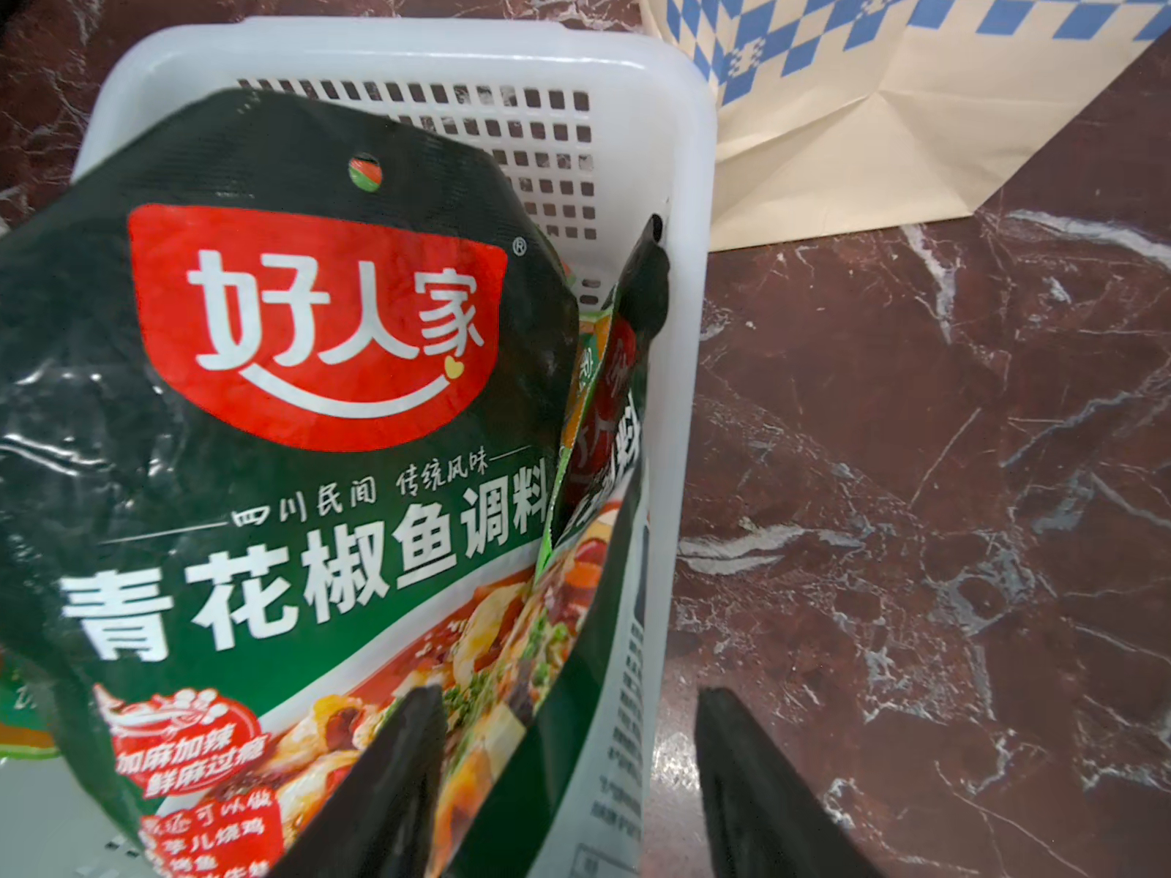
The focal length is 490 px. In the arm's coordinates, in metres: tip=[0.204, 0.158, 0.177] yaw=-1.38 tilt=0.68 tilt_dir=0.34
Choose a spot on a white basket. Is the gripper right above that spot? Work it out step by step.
White basket: pixel (593, 114)
Spot straight below the gripper: (615, 607)
Offset right in the picture ≈ -0.002 m
Offset up in the picture ≈ 0.194 m
Picture right, in the arm's axes = (cos(yaw), sin(yaw)) = (cos(-1.38), sin(-1.38)) = (0.190, -0.982)
Picture up, in the arm's axes = (-sin(yaw), cos(yaw)) = (0.982, 0.190)
Move = offset right × picture right + offset up × picture up = -0.002 × (0.190, -0.982) + 0.194 × (0.982, 0.190) = (0.190, 0.039) m
New position = tip + move = (0.204, 0.158) + (0.190, 0.039) = (0.394, 0.197) m
Distance to move = √(0.190² + 0.039²) = 0.194 m
Lined up (within 0.02 m)? 0.194 ≥ 0.02, so no
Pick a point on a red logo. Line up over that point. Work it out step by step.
Red logo: pixel (319, 327)
Spot straight below the gripper: (615, 607)
Offset right in the picture ≈ -0.073 m
Offset up in the picture ≈ 0.084 m
Picture right, in the arm's axes = (cos(yaw), sin(yaw)) = (cos(-1.38), sin(-1.38)) = (0.190, -0.982)
Picture up, in the arm's axes = (-sin(yaw), cos(yaw)) = (0.982, 0.190)
Move = offset right × picture right + offset up × picture up = -0.073 × (0.190, -0.982) + 0.084 × (0.982, 0.190) = (0.069, 0.088) m
New position = tip + move = (0.204, 0.158) + (0.069, 0.088) = (0.273, 0.246) m
Distance to move = √(0.069² + 0.088²) = 0.112 m
Lined up before the move (within 0.02 m)? 0.112 ≥ 0.02, so no
